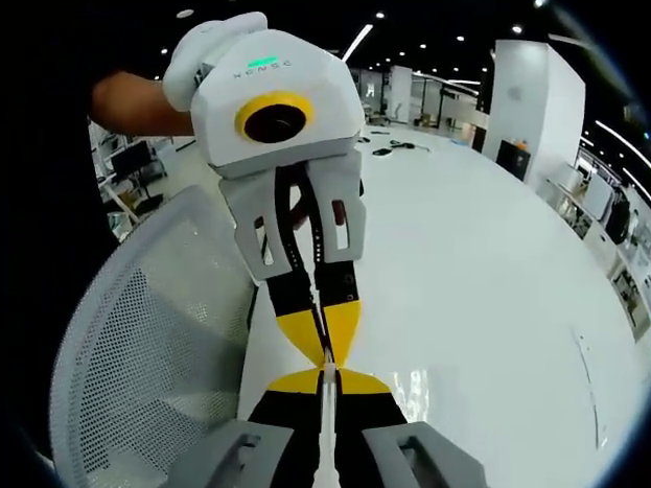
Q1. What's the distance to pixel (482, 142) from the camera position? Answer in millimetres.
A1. approximately 2304 mm

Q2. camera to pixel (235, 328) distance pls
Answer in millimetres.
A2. approximately 252 mm

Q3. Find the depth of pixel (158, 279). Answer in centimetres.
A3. approximately 19.0 cm

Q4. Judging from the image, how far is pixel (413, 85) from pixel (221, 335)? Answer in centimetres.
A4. approximately 643.4 cm

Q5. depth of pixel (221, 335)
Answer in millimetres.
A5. approximately 230 mm

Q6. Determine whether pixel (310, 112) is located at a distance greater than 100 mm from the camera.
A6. no

